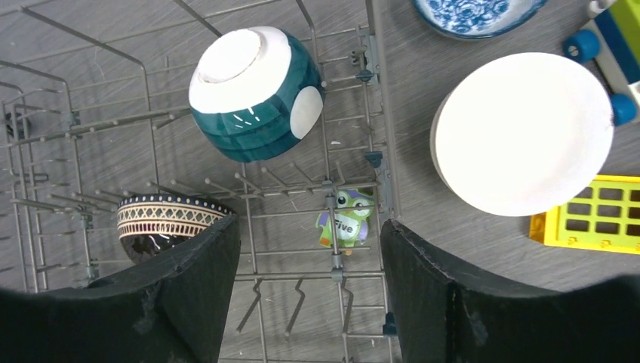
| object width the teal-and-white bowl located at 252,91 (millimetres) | 102 |
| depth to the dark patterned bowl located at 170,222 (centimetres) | 27.5 |
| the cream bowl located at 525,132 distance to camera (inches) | 9.1 |
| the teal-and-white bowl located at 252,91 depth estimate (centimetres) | 22.9 |
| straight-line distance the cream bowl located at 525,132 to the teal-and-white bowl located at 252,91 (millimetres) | 196 |
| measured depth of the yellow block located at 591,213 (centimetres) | 27.5 |
